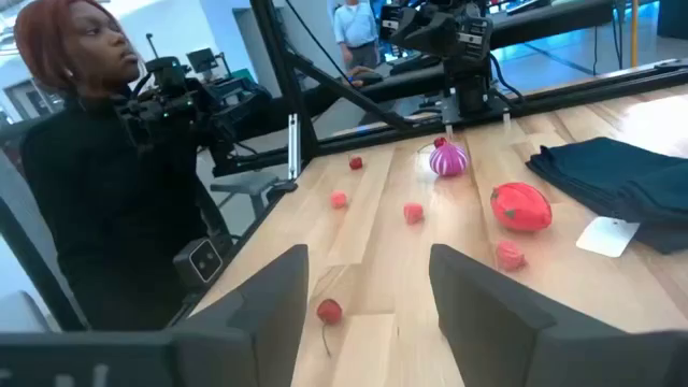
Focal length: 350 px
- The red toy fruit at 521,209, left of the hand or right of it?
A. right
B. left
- A.
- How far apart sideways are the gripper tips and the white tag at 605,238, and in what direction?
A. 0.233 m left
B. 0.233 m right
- B.
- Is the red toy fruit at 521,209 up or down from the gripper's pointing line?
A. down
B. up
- A.
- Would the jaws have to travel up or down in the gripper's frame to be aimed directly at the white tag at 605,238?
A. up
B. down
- B.
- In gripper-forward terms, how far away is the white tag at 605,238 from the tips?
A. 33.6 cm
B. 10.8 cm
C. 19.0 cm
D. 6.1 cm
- C.
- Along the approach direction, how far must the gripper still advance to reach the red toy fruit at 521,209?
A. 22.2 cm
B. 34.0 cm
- A.
